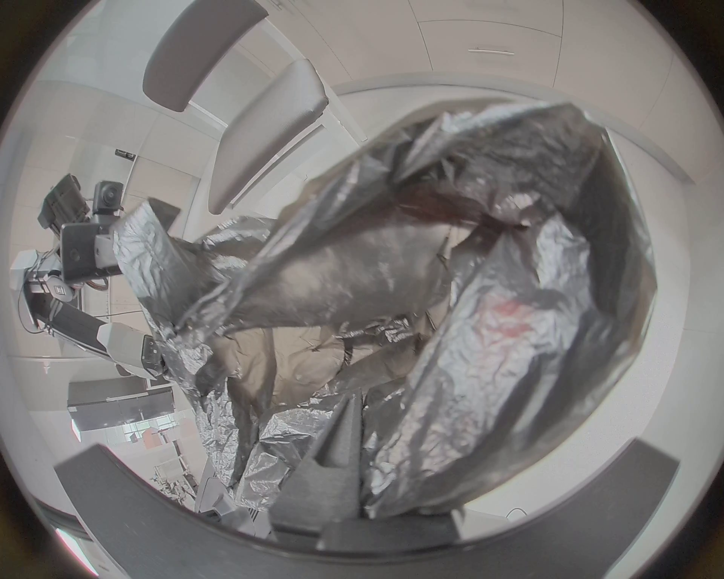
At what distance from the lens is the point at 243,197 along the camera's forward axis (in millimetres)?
399

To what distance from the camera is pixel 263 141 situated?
0.28 meters

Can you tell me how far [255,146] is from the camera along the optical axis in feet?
0.96

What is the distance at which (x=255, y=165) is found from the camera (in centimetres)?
31.2

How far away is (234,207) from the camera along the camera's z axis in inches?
16.36

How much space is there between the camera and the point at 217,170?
37.7 centimetres

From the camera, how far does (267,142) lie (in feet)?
0.92
